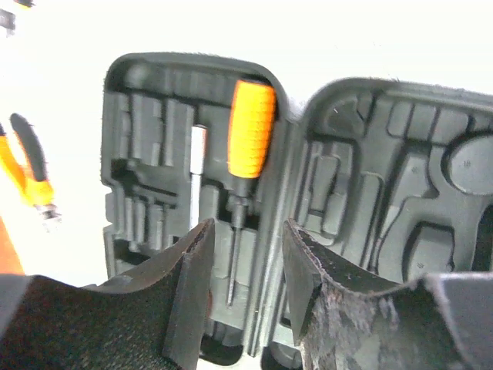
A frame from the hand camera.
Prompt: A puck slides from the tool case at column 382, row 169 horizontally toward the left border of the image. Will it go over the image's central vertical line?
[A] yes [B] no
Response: [A] yes

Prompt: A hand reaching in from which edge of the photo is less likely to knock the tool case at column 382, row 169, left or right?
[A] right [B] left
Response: [B] left

